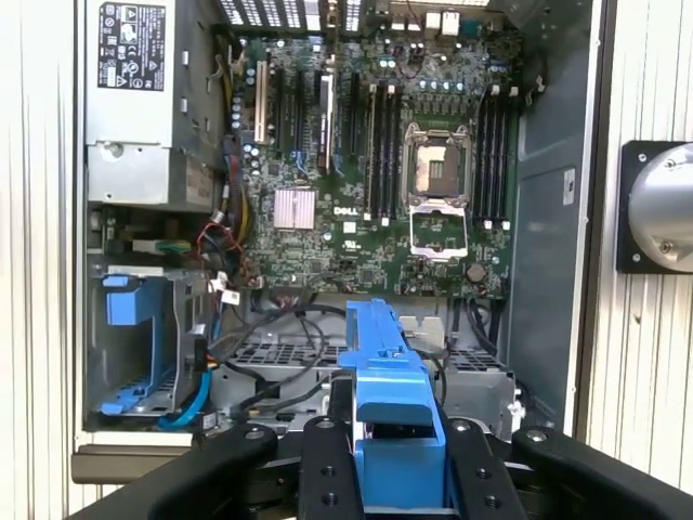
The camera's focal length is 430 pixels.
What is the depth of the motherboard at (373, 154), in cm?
48.4
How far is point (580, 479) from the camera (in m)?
0.095
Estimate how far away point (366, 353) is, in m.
0.134
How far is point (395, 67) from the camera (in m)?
0.480
